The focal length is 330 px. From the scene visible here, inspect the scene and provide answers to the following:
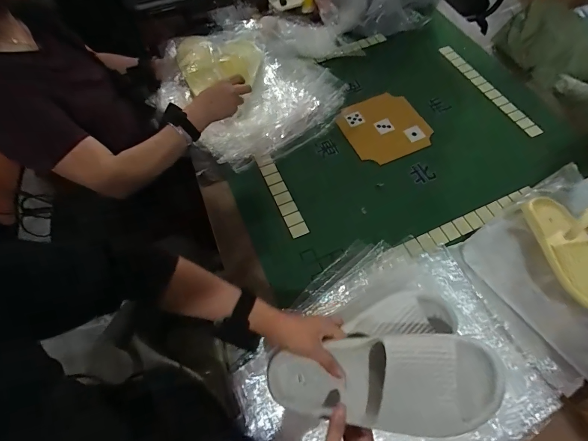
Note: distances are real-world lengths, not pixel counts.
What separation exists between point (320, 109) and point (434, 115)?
30.7 cm

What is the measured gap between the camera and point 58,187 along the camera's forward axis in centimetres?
82.2

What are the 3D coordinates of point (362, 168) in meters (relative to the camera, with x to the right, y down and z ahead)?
(0.165, -0.127, 0.791)

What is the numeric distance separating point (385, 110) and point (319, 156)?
8.79 inches

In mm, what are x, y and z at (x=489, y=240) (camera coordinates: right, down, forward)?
(407, 42, 682)

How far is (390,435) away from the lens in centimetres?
54.1

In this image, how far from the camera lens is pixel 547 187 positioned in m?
0.71

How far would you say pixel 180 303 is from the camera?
420 millimetres

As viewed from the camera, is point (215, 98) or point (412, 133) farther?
point (412, 133)

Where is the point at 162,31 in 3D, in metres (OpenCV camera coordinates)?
(-0.429, -0.618, 1.076)

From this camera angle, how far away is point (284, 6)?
3.200ft

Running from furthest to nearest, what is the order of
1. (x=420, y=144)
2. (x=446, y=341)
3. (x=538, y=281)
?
(x=420, y=144)
(x=538, y=281)
(x=446, y=341)

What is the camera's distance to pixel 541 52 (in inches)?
35.73

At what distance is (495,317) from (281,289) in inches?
15.96

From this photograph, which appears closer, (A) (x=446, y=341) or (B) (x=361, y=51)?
(A) (x=446, y=341)

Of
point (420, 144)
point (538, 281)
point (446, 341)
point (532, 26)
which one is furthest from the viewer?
point (532, 26)

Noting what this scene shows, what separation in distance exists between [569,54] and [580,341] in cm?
76.1

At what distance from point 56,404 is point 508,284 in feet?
2.87

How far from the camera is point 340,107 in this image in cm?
86.2

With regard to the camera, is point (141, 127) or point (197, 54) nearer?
point (141, 127)

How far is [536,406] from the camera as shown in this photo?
1.727 ft

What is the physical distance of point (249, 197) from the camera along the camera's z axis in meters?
0.77

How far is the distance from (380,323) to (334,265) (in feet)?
0.72
